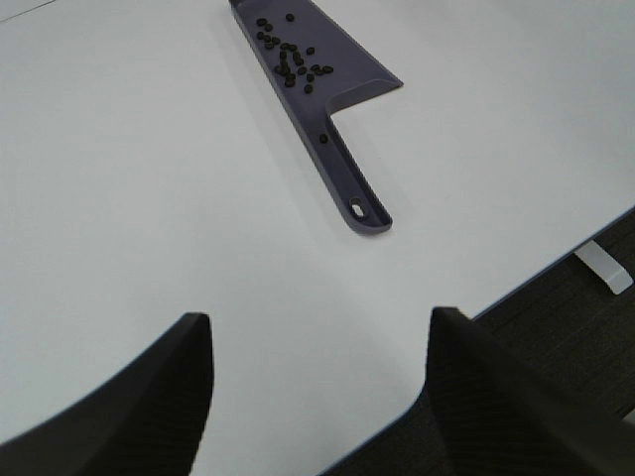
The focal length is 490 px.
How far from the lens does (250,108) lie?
0.47m

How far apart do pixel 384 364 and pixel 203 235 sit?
0.18 m

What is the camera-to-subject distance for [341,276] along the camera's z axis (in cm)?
37.4

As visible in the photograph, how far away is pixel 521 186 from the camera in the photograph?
40.7cm

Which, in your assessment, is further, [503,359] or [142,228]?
[142,228]

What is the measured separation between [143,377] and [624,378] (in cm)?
123.2

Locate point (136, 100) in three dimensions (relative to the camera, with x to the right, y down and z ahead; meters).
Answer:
(-0.178, -0.115, 0.489)

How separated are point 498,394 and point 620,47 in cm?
52.5

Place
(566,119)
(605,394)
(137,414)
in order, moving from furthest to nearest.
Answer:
(605,394) > (566,119) > (137,414)

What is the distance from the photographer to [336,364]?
33.9 cm

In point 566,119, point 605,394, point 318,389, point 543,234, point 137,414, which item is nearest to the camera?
point 137,414

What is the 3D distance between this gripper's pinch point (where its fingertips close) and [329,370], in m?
0.23

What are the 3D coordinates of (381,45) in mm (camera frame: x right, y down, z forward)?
(68, -177, 508)

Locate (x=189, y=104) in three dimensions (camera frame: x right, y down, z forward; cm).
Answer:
(-12.4, -11.0, 48.1)

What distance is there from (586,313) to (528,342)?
0.516 ft

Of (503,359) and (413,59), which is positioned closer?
(503,359)

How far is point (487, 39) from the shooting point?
1.649 ft

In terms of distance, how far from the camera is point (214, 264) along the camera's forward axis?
38.8 centimetres

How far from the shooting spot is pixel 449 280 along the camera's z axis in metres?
0.37

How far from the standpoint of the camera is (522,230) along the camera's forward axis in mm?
385

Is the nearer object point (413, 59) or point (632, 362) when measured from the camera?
point (413, 59)

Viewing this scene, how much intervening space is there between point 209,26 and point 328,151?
8.74 inches

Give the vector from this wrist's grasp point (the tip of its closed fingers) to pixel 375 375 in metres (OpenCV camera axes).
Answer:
(0.041, 0.076, 0.213)

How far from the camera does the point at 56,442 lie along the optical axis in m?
0.07

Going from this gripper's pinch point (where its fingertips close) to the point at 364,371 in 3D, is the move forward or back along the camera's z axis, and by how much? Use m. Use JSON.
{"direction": "forward", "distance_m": 0.214}

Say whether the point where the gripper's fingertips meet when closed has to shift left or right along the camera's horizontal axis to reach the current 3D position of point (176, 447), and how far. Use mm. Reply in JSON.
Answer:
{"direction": "left", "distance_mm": 26}

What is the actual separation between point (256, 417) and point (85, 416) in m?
0.27
